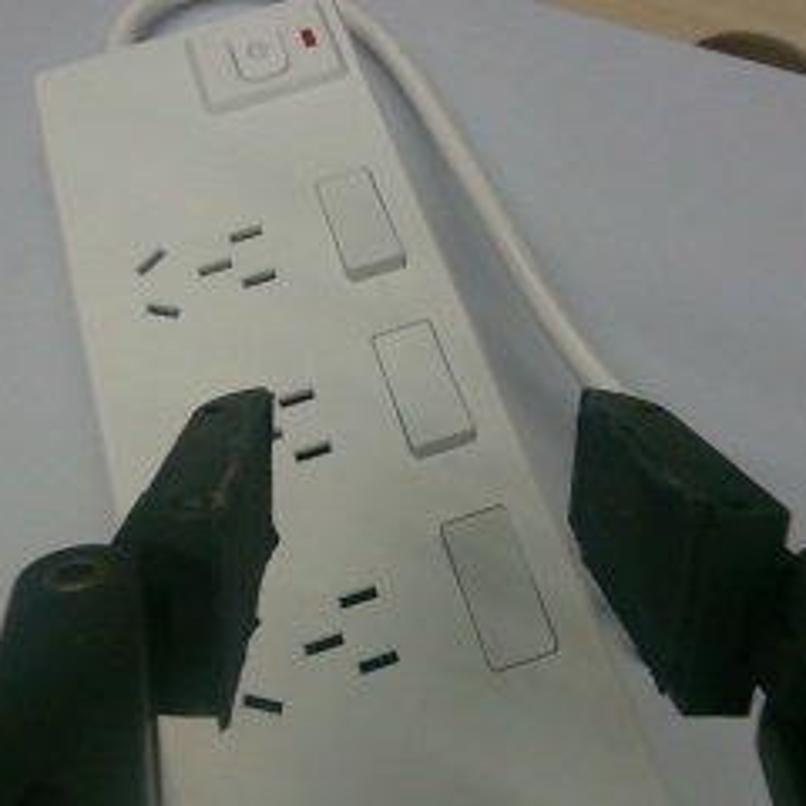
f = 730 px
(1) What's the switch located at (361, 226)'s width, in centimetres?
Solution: Maybe 1.4 centimetres.
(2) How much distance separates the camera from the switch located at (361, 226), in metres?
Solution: Maybe 0.172 metres.
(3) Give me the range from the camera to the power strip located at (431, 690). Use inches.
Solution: Depth: 5.3 inches.
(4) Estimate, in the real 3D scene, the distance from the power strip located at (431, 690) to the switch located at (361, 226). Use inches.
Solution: Around 4.0 inches.
